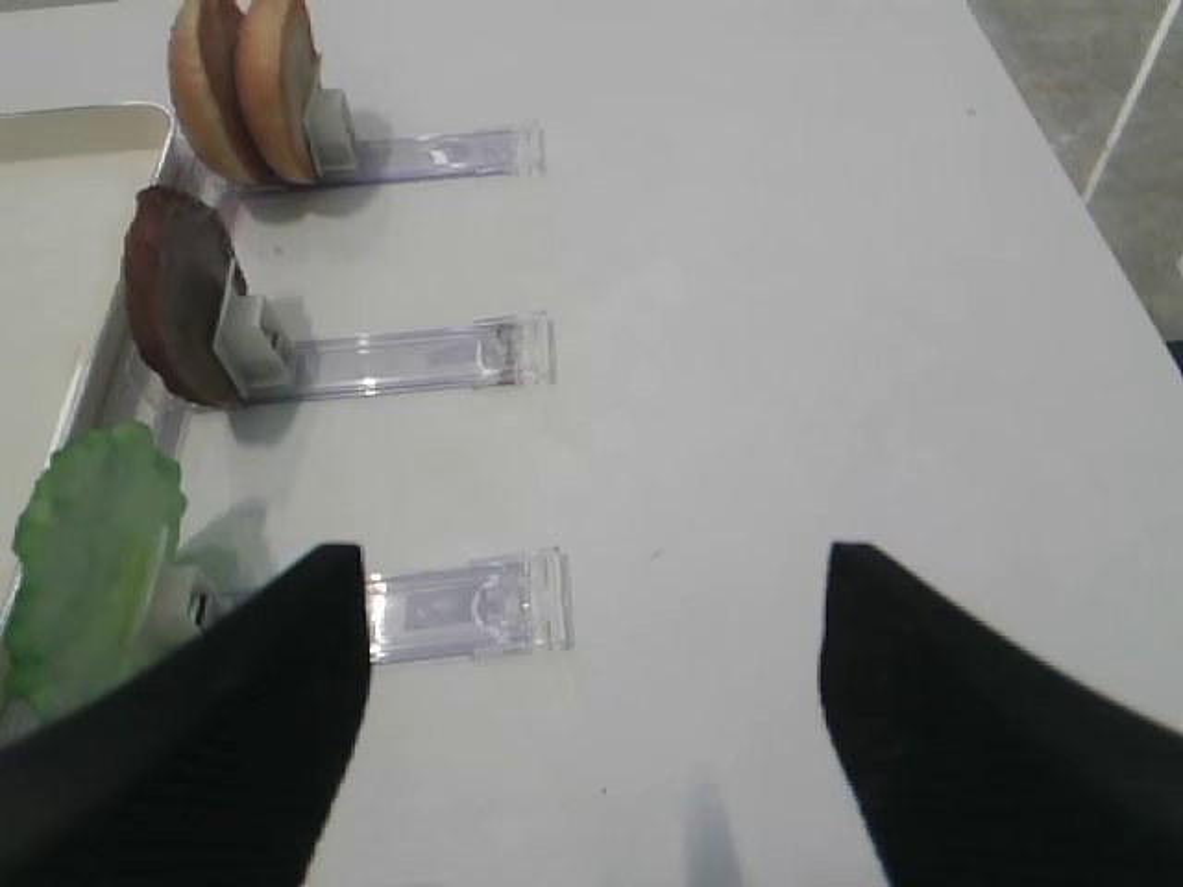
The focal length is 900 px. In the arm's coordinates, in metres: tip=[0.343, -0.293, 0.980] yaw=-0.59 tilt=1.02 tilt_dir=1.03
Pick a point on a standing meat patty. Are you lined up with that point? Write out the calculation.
Standing meat patty: at (176, 298)
Going straight down, the gripper lands at: (637, 884)
Error right in the picture ≈ -0.169 m
Error up in the picture ≈ 0.191 m
Picture right, in the arm's axes = (cos(yaw), sin(yaw)) = (cos(-0.59), sin(-0.59)) = (0.831, -0.556)
Picture up, in the arm's axes = (-sin(yaw), cos(yaw)) = (0.556, 0.831)
Move = error right · picture right + error up · picture up = -0.169 · (0.831, -0.556) + 0.191 · (0.556, 0.831) = (-0.034, 0.253) m
Goal = tip + move = (0.343, -0.293) + (-0.034, 0.253) = (0.309, -0.040) m
Distance to move = √((-0.034)² + 0.253²) = 0.255 m
Lined up (within 0.02 m)? 0.255 ≥ 0.02, so no
